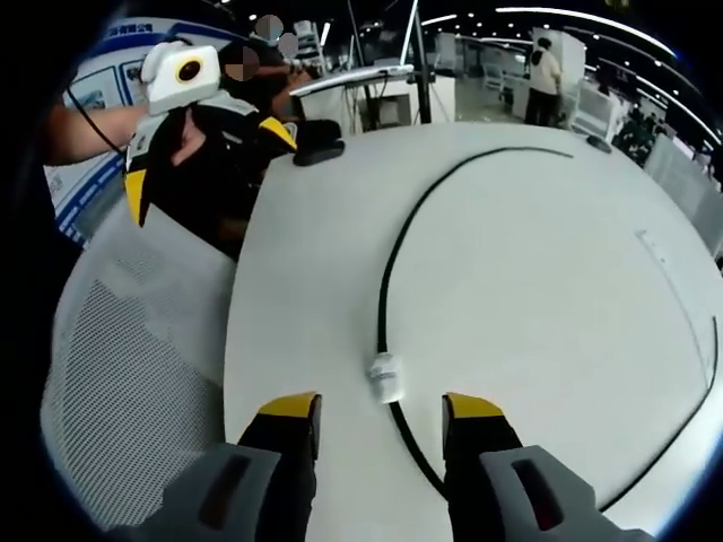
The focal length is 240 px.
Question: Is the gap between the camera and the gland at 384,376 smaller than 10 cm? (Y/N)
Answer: N.

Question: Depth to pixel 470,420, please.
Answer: 7.7 cm.

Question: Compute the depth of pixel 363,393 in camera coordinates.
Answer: 15.1 cm.

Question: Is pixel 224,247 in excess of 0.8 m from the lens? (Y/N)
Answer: N.

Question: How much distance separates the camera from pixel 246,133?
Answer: 18.0 cm.

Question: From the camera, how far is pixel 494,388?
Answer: 13.7 cm.

